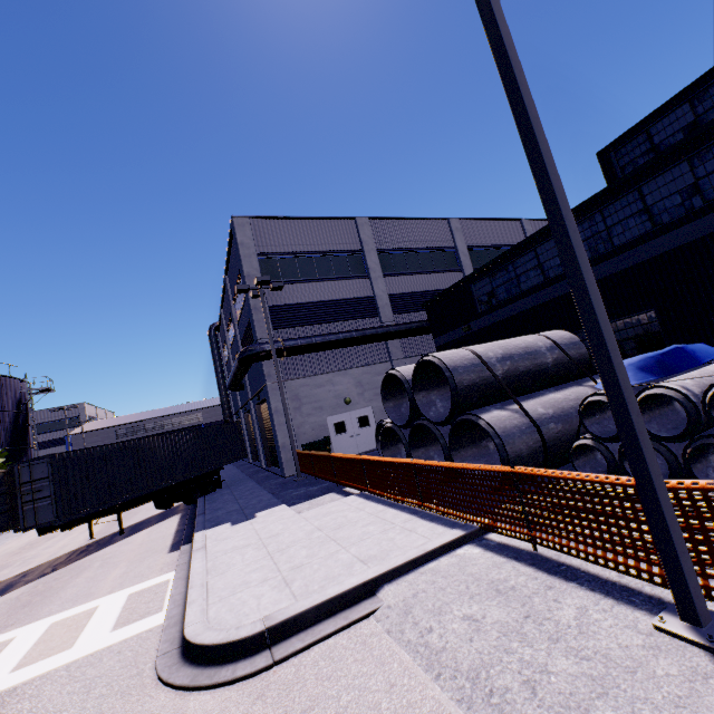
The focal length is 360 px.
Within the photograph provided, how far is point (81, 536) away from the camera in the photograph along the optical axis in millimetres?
16891

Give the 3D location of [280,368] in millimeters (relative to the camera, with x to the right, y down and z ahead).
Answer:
(-4265, 654, 19922)

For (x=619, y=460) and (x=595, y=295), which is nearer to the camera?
(x=595, y=295)

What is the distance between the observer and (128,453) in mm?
15281

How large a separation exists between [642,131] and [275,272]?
17792 mm

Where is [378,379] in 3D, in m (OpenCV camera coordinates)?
(1.36, 1.43, 22.38)

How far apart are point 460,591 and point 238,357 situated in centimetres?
1646

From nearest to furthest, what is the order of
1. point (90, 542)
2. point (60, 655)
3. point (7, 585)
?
point (60, 655)
point (7, 585)
point (90, 542)

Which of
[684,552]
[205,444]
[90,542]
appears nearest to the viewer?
[684,552]

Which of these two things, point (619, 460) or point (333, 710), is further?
point (619, 460)

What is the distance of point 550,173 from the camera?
3.90 m

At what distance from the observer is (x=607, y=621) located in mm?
3723

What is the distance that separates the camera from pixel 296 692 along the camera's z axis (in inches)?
156

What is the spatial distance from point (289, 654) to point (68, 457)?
12856 mm

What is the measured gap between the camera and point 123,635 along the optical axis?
6207 mm

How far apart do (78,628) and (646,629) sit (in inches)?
365

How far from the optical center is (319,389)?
68.1ft

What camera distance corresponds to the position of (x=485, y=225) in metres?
29.2

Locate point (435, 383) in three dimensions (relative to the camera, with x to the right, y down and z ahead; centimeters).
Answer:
(248, 83, 1127)

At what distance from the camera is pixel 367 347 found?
22578 millimetres

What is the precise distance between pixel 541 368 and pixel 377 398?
12.4 m

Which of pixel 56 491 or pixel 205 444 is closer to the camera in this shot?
pixel 56 491

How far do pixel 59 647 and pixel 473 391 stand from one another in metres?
9.87
